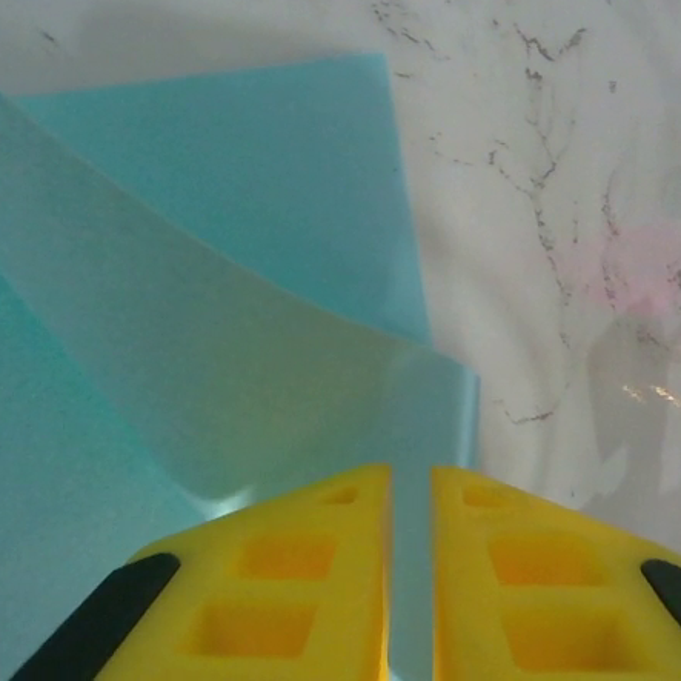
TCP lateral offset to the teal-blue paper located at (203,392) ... Left 3 centimetres.
